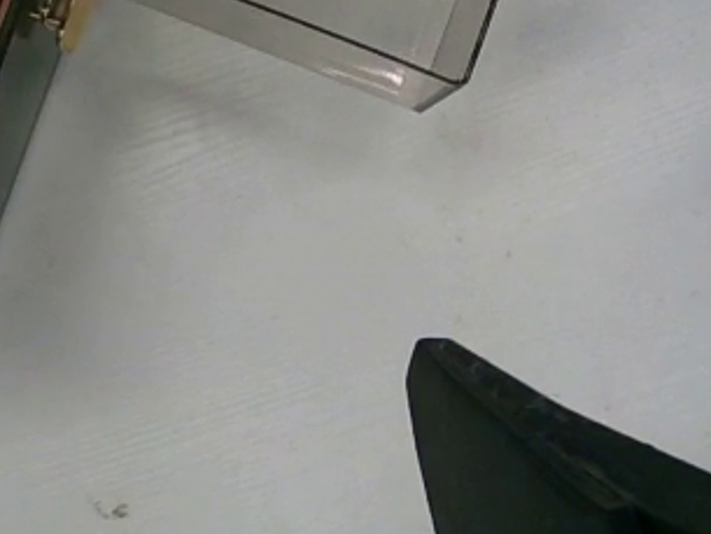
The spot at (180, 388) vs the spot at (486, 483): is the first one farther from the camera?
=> yes
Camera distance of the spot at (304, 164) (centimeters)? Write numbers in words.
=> forty-seven centimetres
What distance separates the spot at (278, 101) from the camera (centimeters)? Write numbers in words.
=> forty-seven centimetres
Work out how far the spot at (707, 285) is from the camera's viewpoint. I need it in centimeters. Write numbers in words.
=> forty-eight centimetres
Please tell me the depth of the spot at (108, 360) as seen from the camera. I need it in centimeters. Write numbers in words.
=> forty-five centimetres
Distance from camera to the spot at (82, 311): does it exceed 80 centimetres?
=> no
